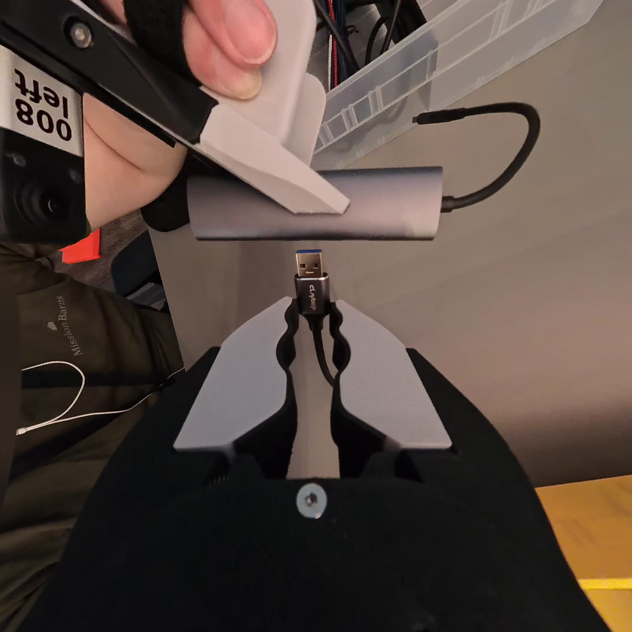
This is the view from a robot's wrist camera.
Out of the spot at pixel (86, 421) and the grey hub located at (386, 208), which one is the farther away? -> The spot at pixel (86, 421).
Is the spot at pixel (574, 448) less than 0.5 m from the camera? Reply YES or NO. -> YES.
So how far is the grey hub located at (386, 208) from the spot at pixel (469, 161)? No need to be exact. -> 0.21 m.
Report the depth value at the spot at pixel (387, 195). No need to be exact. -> 0.11 m.
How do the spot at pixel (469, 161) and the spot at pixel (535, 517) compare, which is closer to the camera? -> The spot at pixel (535, 517).
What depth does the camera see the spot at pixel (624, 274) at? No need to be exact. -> 0.21 m.
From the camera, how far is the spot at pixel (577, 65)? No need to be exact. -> 0.22 m.
